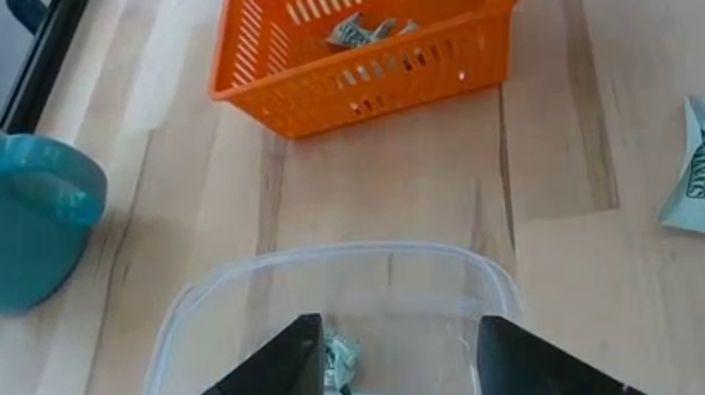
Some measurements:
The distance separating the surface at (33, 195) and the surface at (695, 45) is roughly 0.339 meters.
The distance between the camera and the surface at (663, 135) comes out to 0.236 meters.
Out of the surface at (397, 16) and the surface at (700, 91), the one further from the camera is the surface at (397, 16).
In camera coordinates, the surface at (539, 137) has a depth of 0.260 meters.
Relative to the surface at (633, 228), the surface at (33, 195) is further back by 0.082 meters.
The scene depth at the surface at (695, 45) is 0.253 meters.
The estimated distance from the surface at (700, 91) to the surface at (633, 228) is 0.071 meters.
